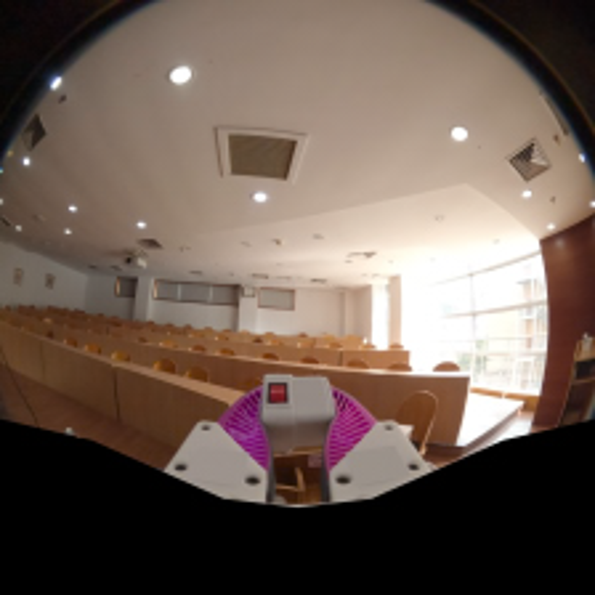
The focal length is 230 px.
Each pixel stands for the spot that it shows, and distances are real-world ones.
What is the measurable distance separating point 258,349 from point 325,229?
7.597 feet

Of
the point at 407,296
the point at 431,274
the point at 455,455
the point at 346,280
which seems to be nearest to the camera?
the point at 455,455

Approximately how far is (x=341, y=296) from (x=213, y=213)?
5644 millimetres

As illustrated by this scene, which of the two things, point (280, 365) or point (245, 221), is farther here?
point (280, 365)

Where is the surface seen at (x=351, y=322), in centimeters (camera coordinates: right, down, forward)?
(168.9, 81.5, 710.3)

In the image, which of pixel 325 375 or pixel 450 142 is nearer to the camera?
pixel 450 142

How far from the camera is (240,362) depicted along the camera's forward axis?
9.467 ft

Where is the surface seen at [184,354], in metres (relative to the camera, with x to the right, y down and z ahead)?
(-1.679, 0.860, 3.087)

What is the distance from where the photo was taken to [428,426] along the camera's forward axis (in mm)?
1490

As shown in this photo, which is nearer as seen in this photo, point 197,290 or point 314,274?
point 314,274

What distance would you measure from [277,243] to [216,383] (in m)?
2.112

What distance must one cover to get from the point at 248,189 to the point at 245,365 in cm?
210.3

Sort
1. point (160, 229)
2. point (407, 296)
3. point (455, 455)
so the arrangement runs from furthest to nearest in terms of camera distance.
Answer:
point (407, 296) > point (160, 229) > point (455, 455)

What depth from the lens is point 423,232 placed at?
242.1 centimetres

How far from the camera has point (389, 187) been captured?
1.591 metres

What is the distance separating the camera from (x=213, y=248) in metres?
3.326

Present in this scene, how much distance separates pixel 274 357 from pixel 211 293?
170.06 inches

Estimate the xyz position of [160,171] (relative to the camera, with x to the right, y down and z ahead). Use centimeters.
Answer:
(-103.1, -94.2, 132.5)

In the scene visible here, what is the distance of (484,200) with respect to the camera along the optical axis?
1437mm

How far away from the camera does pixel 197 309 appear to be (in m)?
6.802

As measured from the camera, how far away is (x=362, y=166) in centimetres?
137.1

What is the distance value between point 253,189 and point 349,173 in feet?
2.563

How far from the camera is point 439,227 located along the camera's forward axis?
2198 millimetres
